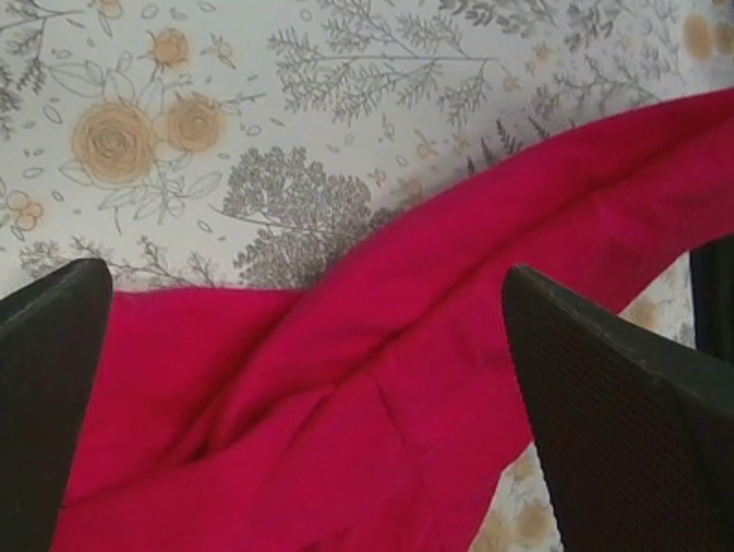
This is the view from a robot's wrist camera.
What's the distance between the gripper's fingertips and the red cloth at x=294, y=453? (Unit: centimetres) No need to be exact. Number only.
22
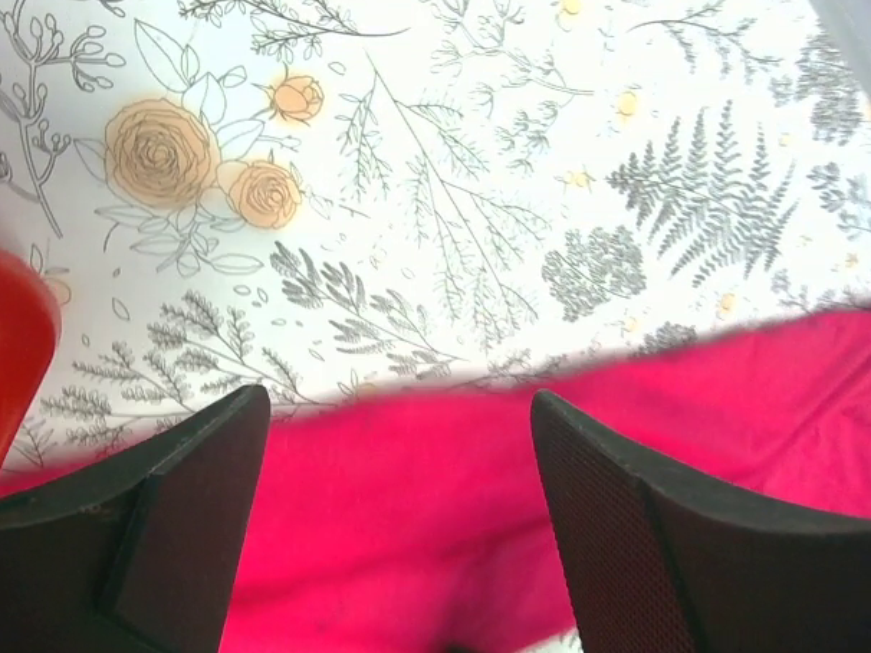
What's the distance between the gripper's fingertips and the red cloth at x=400, y=541? (Unit: centimetres) No need to be exact. Number only.
19
